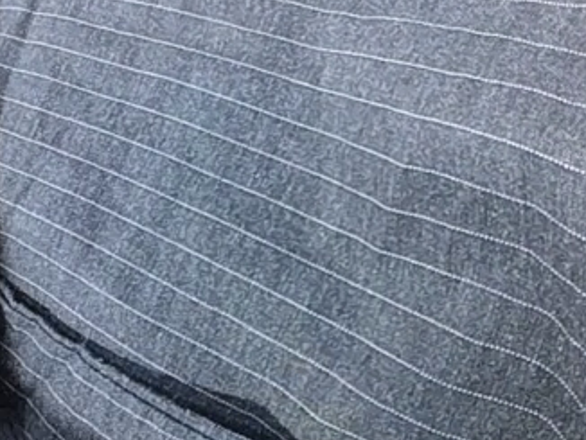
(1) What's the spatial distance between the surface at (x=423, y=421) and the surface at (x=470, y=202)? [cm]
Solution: 5.1 cm
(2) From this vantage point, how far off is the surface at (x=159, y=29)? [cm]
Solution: 19.6 cm
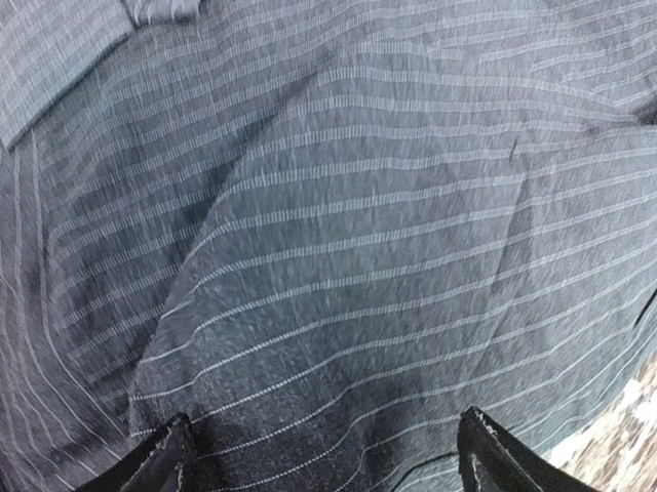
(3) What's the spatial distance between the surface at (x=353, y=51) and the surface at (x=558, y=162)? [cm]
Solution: 10.6 cm
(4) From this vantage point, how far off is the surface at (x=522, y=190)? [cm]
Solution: 12.8 cm
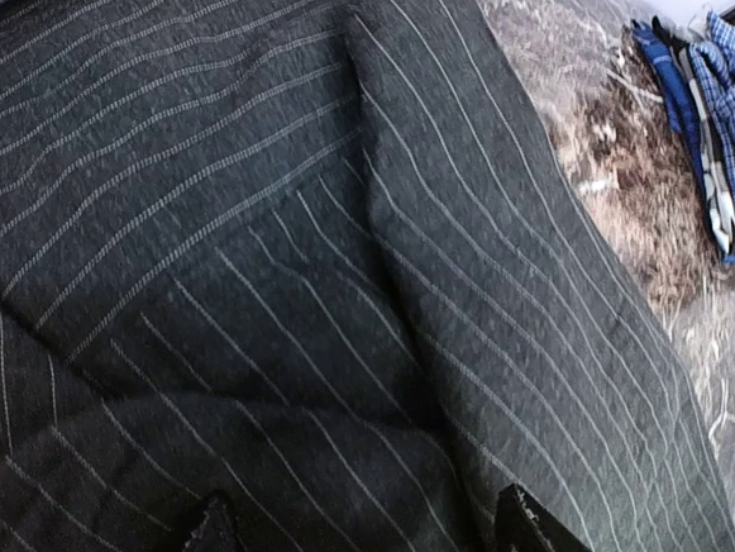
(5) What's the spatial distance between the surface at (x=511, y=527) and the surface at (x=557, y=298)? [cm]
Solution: 7.9 cm
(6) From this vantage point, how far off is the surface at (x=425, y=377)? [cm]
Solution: 11.9 cm
